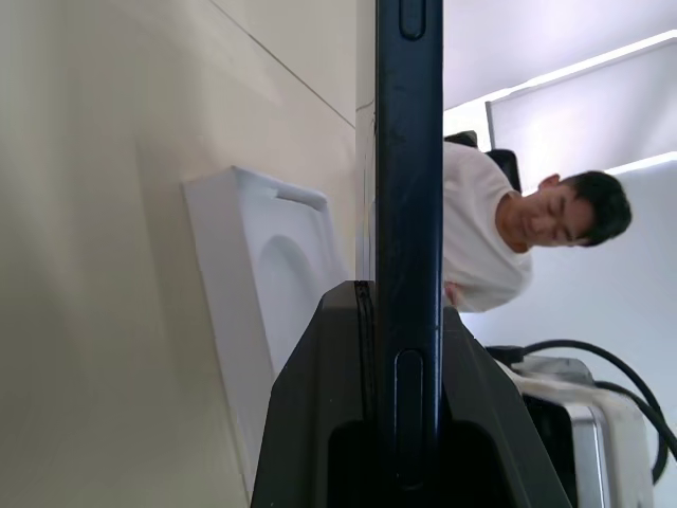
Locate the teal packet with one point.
I don't see the teal packet anywhere in the frame.

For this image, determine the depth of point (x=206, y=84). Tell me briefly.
215 mm, roughly.

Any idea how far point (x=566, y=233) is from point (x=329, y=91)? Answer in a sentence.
They're about 733 mm apart.

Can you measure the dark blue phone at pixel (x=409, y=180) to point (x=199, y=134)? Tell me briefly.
Looks like 166 mm.

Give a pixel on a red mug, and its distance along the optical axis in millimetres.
No red mug in view, so I can't say.

